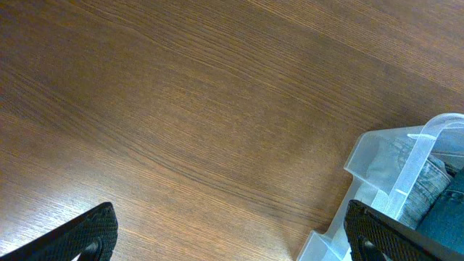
Q: distance from fingertips to the container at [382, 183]?
A: 23.3 cm
